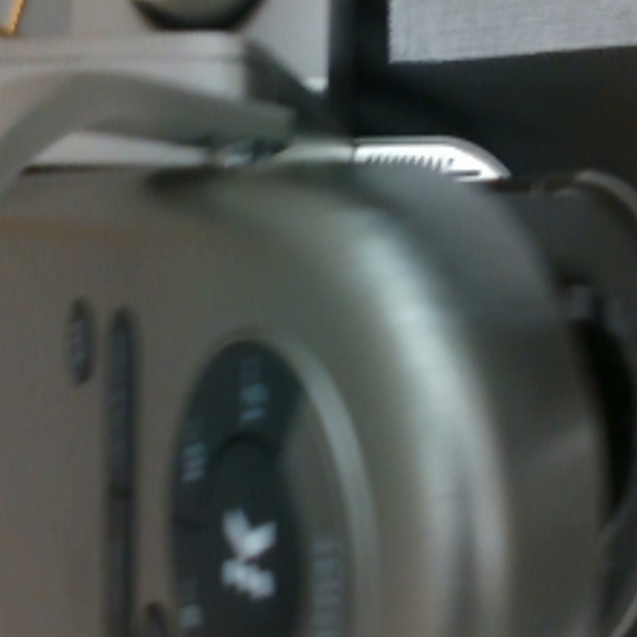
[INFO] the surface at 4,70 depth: 237 mm
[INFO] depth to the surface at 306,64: 357 mm
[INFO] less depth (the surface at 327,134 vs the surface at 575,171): the surface at 327,134
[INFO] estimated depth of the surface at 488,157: 454 mm
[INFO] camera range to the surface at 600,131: 461 mm
